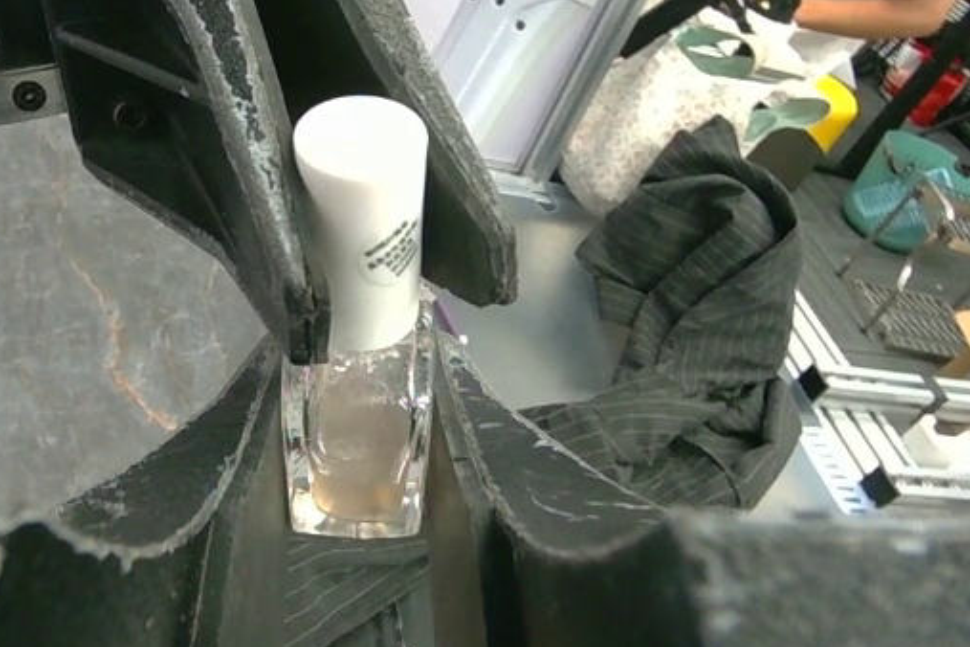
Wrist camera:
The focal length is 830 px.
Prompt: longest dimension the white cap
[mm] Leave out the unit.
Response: 33

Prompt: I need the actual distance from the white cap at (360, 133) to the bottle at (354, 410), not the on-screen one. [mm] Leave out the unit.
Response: 42

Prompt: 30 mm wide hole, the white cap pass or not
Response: yes

